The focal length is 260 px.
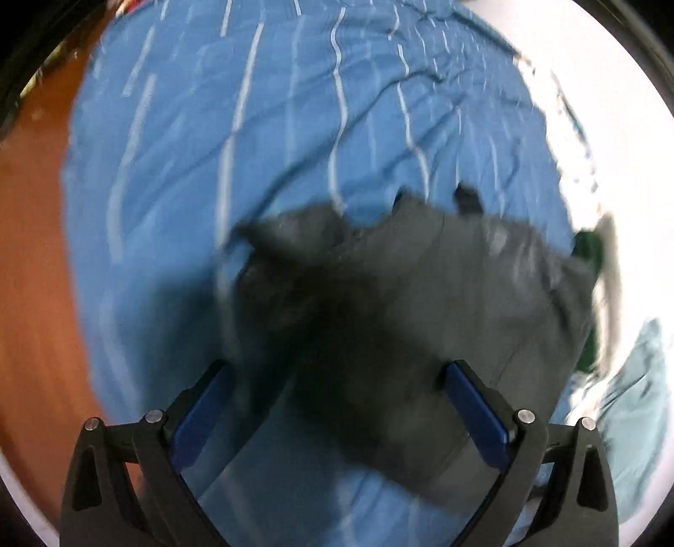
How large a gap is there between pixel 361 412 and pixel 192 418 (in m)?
0.081

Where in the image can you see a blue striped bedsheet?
[252, 146]

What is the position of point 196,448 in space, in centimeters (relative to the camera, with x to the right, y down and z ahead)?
(-4.9, 5.6, 6.5)

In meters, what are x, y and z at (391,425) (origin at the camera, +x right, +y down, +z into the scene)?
(0.028, 0.073, 0.118)

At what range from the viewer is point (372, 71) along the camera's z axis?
16.2 cm

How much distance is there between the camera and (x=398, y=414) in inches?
4.69

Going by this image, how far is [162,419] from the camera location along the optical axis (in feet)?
0.200

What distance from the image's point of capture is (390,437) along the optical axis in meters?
0.118

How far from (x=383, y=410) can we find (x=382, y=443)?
21mm

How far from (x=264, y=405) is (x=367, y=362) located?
55mm

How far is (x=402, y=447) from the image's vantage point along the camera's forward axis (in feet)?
0.387

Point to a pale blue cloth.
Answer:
(640, 399)

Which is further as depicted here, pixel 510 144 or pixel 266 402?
pixel 510 144

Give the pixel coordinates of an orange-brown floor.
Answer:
[37,252]

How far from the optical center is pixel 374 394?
0.394 ft

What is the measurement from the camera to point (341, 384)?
4.73 inches

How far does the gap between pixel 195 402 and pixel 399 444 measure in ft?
0.342

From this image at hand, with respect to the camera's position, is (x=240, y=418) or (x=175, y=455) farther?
(x=240, y=418)

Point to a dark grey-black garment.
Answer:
[413,302]

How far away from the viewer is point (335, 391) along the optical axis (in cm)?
12.0
